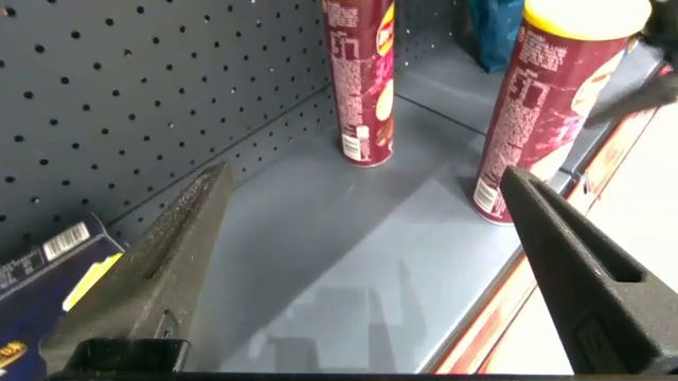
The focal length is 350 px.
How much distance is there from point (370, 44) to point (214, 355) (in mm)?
297

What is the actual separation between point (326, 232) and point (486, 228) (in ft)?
0.536

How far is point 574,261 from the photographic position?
0.287 feet

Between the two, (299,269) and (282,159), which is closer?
(299,269)

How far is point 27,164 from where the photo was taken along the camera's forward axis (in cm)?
26.3

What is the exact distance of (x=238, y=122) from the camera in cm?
38.1

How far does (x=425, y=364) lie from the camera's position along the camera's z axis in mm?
284

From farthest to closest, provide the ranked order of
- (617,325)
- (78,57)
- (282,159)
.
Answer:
(282,159)
(78,57)
(617,325)

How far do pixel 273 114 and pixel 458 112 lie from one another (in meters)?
0.245

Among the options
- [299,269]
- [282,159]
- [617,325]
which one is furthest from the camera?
[282,159]

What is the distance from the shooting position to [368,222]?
0.376 metres

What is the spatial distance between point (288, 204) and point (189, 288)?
1.015 ft

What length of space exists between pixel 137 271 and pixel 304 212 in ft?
1.023

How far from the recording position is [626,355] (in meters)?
0.073

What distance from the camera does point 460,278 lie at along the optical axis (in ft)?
1.077

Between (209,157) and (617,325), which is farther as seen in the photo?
(209,157)

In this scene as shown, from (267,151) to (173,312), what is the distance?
1.188 feet

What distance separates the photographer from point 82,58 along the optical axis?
25.4 centimetres

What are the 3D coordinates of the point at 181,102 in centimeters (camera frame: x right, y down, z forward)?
(-14.5, -8.9, 32.4)

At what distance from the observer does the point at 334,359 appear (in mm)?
290

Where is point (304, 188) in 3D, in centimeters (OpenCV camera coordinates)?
(-4.1, -1.2, 41.3)

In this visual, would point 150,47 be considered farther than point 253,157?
No

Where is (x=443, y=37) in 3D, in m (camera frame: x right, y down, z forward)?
(0.164, -0.258, 0.565)
